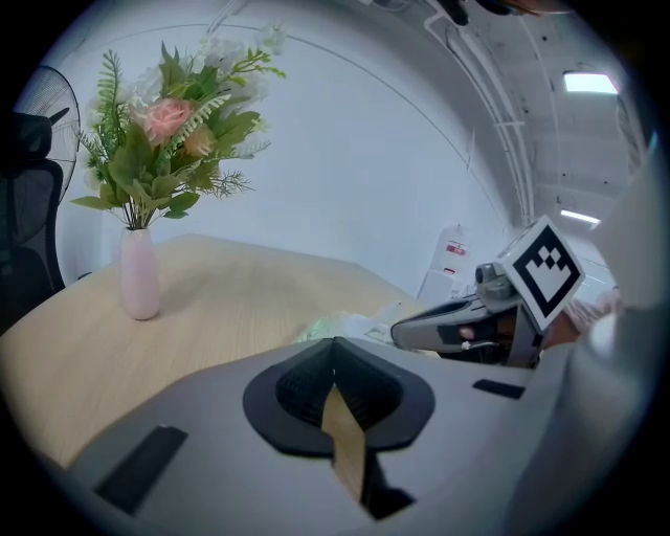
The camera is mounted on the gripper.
**Question:** Which one is closer up, the spot at pixel (221, 138) or the spot at pixel (231, 210)?
**Answer:** I'd say the spot at pixel (221, 138).

**Question:** Which one is closer up, the spot at pixel (438, 241) or the spot at pixel (326, 148)?
**Answer:** I'd say the spot at pixel (326, 148).

**Question:** Which one is closer up, the spot at pixel (319, 157) or the spot at pixel (437, 149)?
**Answer:** I'd say the spot at pixel (319, 157).

**Question:** Calculate the distance from the spot at pixel (326, 148) to the spot at pixel (221, 138). (Unit: cm)
**Answer:** Around 82.0 centimeters, point to point.

**Question:** Give me the range from the camera to the spot at pixel (261, 259). (Unit: cm)
**Answer:** I'd say 56.2 centimeters.

**Question:** Estimate the distance that separates the spot at pixel (437, 149) and the spot at pixel (438, 241). (Unit: cm)
**Answer:** Close to 86.3 centimeters.

**Question:** what is distance between the spot at pixel (231, 210) and the spot at pixel (319, 157)
(Unit: cm)
**Answer:** The distance is about 53.8 centimeters.

